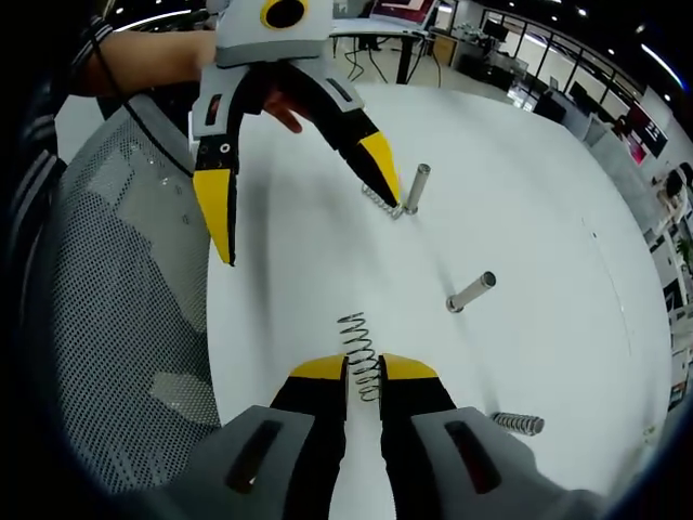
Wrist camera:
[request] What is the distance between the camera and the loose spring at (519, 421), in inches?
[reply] About 4.1in from the camera.
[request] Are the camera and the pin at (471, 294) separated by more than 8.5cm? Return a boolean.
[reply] True
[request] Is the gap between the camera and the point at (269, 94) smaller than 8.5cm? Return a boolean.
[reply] False
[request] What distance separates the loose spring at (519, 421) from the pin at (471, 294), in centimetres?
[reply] Roughly 11.2cm.
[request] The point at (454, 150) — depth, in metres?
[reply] Looks like 0.304m.
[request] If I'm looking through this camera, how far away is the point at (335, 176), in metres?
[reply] 0.254m.
